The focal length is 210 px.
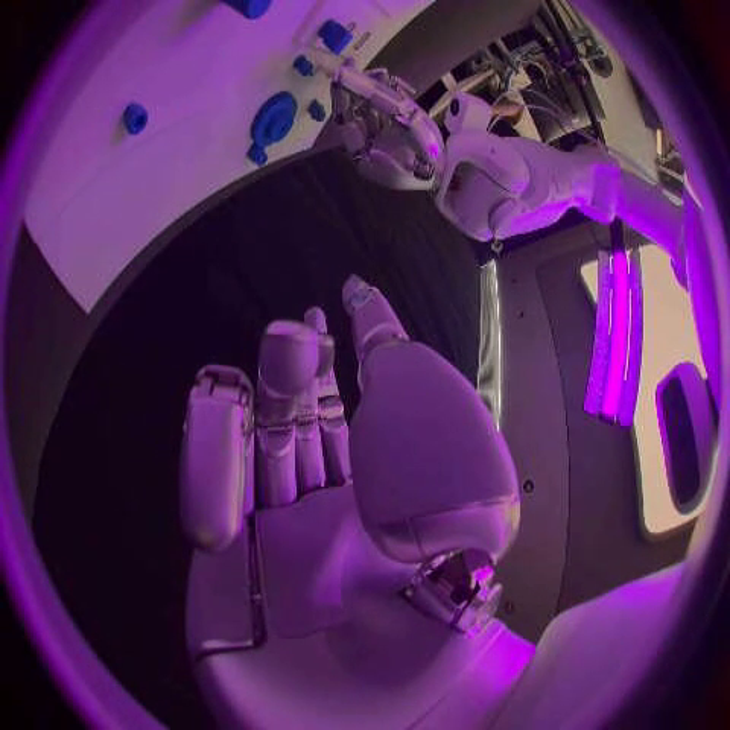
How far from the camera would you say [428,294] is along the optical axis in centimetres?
127.0

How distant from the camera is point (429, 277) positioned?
4.310 ft

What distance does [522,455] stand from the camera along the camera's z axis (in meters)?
1.197

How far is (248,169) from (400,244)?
3.470ft

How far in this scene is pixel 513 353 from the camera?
159.8 centimetres

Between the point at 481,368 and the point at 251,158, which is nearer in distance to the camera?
the point at 251,158

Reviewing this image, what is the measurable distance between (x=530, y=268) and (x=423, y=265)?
1.690 m

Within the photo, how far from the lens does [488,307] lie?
2037mm

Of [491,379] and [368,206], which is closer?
[368,206]

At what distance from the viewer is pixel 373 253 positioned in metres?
0.942

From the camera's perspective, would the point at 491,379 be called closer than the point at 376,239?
No

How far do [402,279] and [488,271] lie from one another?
1897 millimetres

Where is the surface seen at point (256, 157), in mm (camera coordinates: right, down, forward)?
(-126, -202, 181)

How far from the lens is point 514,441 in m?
1.278

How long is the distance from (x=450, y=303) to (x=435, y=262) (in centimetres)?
29.1

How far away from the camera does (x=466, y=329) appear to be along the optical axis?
1677mm

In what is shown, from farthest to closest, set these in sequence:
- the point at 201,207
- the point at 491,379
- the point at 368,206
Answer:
1. the point at 491,379
2. the point at 368,206
3. the point at 201,207

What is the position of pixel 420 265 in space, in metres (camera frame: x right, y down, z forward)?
(0.396, -0.522, 1.248)

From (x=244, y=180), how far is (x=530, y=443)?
187.2cm

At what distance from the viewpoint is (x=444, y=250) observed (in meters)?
1.567

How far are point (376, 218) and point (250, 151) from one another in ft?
3.079

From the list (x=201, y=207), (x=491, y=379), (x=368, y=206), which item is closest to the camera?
(x=201, y=207)

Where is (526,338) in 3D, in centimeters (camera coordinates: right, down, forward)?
(157.1, -19.9, 154.6)
